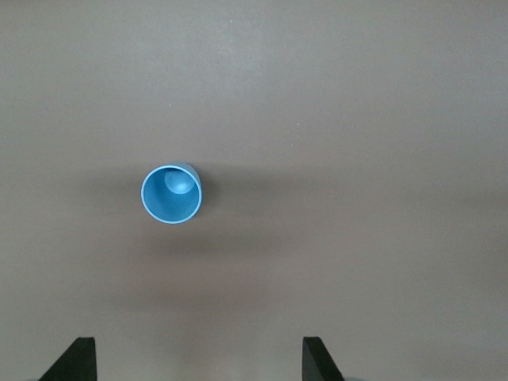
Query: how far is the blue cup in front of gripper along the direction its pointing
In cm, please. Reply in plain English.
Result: Only counting the approach direction, the blue cup is forward of the fingertip plane by 39.9 centimetres.
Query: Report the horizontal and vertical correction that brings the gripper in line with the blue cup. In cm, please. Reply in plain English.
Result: The in-plane displacement between the gripper axis and the blue cup amounts to 7.0 centimetres left and 6.9 centimetres up.
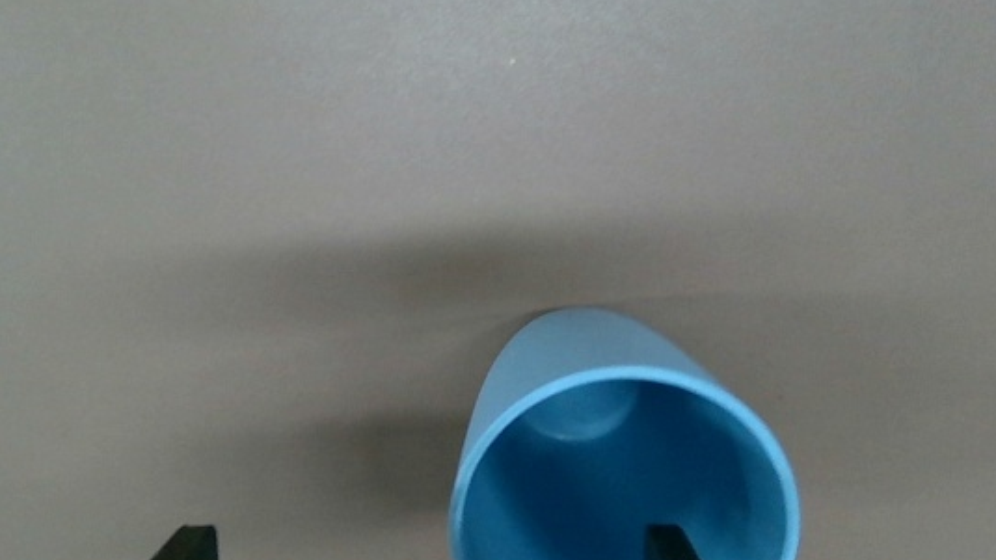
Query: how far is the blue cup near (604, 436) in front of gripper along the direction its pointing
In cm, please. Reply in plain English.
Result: Only counting the approach direction, the blue cup is forward of the fingertip plane by 10.1 centimetres.
